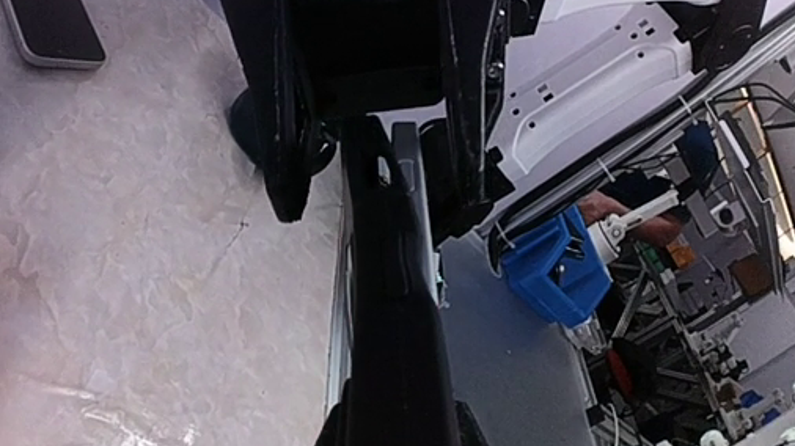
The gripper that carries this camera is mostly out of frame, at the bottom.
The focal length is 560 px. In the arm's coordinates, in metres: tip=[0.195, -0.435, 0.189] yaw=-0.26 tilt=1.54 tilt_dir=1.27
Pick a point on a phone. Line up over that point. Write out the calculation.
Phone: pixel (46, 11)
Where the gripper would land: below the image
Error right in the image: about -0.170 m
Error up in the image: about 0.271 m
Image right, in the arm's axes = (cos(yaw), sin(yaw)) = (cos(-0.26), sin(-0.26)) = (0.966, -0.257)
Image up, in the arm's axes = (-sin(yaw), cos(yaw)) = (0.257, 0.966)
Move = error right * image right + error up * image up = -0.170 * (0.966, -0.257) + 0.271 * (0.257, 0.966) = (-0.095, 0.305) m
Target = tip + move = (0.195, -0.435) + (-0.095, 0.305) = (0.100, -0.130) m
Distance to move = sqrt((-0.095)^2 + 0.305^2) = 0.319 m
Lined up already (within 0.02 m)? 0.319 >= 0.02, so no
